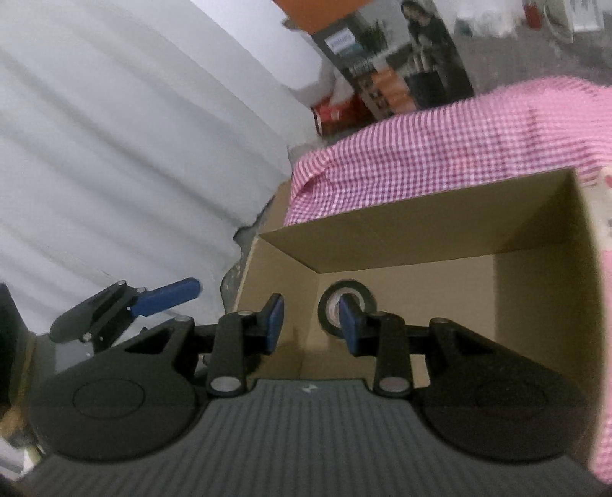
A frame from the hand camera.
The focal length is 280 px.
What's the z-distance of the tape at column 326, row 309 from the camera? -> 0.351 meters.
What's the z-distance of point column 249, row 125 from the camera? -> 1.339 meters.
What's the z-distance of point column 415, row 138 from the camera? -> 0.370 meters.
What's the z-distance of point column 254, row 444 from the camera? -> 0.040 meters.
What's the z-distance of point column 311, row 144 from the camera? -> 1.476 meters.
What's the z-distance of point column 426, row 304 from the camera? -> 0.284 meters.
